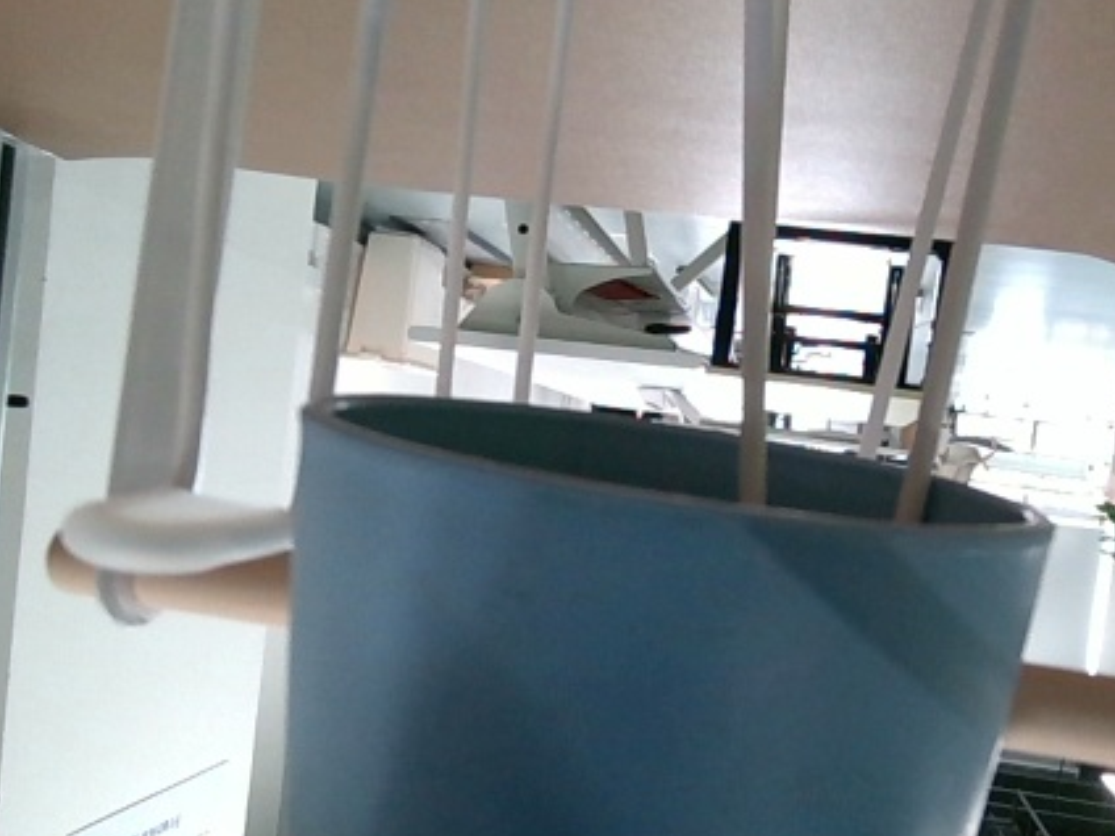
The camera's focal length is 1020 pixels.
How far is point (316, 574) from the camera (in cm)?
8.9
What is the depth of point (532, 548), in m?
0.075
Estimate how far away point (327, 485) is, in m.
0.087
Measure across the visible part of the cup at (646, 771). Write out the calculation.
Physical span ≈ 6.6 cm
Endpoints: (291, 758), (990, 785)
Span in the image = √((990 - 291)² + (785 - 758)²) = 700 px
